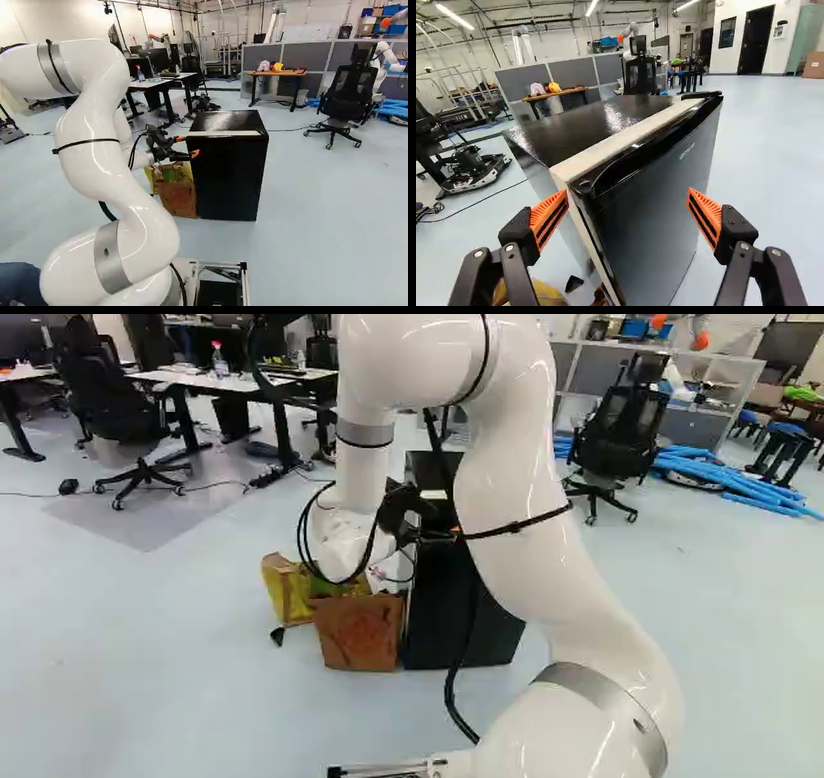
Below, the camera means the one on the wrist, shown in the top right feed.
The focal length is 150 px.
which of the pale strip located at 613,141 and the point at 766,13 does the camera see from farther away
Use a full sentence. From the camera's viewpoint, the farther of the pale strip located at 613,141 and the point at 766,13 is the point at 766,13.
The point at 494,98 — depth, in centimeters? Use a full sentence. Along the camera's viewing axis, the point at 494,98 is 438.3 centimeters out.
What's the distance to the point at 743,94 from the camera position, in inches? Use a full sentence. The point at 743,94 sits 135.2 inches from the camera.
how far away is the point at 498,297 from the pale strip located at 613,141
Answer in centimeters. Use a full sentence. The Euclidean distance from the pale strip located at 613,141 to the point at 498,297 measures 67.4 centimeters.
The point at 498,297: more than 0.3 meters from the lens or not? Yes
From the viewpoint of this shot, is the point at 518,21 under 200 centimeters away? No
